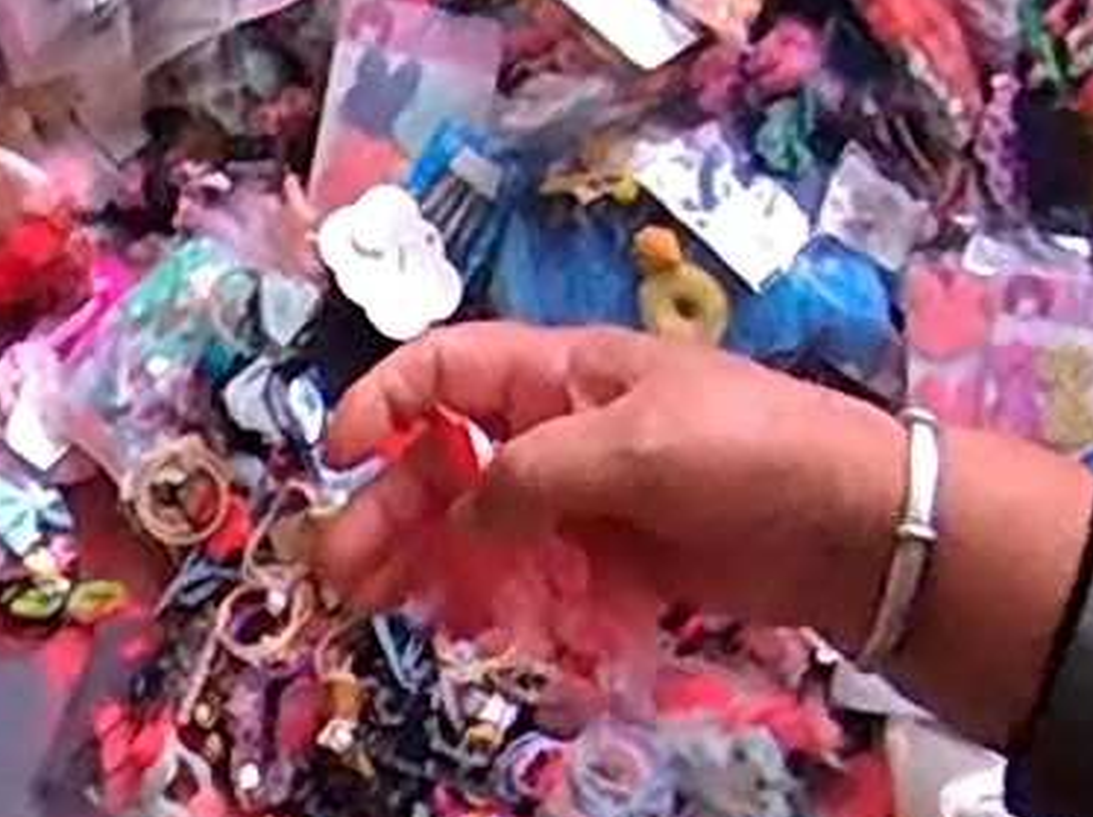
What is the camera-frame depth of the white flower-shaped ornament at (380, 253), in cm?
94.8
